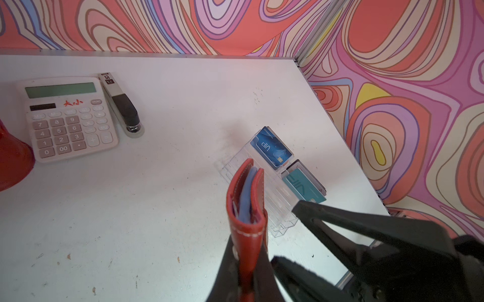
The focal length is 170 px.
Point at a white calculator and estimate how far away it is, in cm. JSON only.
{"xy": [69, 121], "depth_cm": 32.1}
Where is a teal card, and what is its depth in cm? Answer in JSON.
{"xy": [296, 180], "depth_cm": 37.0}
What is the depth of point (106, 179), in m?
0.322
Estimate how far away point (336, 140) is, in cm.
64.1
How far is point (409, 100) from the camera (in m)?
0.530
